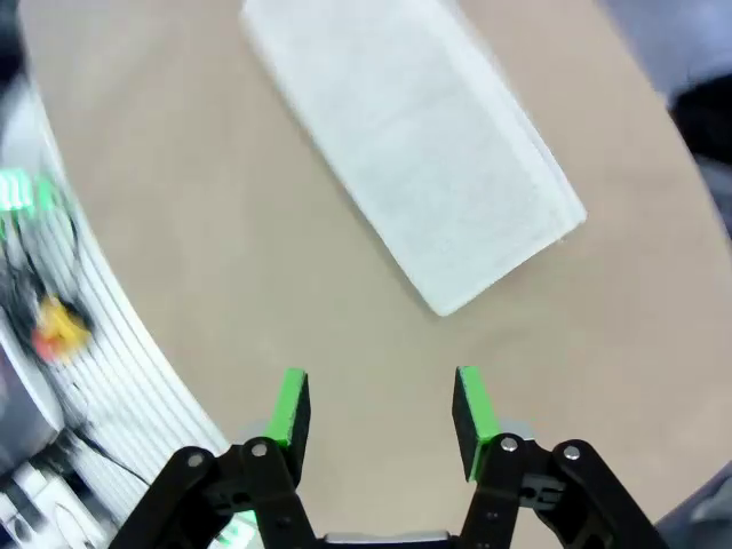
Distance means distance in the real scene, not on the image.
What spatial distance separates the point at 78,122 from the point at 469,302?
0.50 m

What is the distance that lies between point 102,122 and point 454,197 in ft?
1.33

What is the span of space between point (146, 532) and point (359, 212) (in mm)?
327

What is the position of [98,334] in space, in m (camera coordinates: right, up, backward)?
(-0.457, -0.088, -0.600)

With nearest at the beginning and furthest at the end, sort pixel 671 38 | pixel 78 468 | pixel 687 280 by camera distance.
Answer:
1. pixel 687 280
2. pixel 78 468
3. pixel 671 38

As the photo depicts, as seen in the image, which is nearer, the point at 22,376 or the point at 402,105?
the point at 402,105

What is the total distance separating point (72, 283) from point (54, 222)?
4.53 inches

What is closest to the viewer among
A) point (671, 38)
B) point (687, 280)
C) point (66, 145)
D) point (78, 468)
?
point (687, 280)

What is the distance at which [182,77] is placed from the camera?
1.219ft

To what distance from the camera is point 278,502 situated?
0.272ft

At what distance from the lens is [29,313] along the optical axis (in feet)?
2.03

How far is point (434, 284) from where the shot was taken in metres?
0.37

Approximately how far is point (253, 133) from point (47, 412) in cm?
65.1

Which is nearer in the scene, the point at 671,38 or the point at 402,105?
the point at 402,105

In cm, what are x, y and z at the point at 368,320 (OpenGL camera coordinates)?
(0.1, -3.5, -38.5)

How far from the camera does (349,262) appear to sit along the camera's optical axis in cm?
37.9

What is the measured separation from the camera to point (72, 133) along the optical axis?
1.306 feet

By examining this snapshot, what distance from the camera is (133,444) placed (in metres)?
0.62

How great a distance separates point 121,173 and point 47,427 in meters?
0.55

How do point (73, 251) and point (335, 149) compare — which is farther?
point (73, 251)

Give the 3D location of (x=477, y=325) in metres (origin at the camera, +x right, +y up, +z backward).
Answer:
(0.101, -0.039, -0.372)

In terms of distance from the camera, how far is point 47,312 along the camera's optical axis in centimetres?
53.5

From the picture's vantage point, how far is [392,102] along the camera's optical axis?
351 millimetres
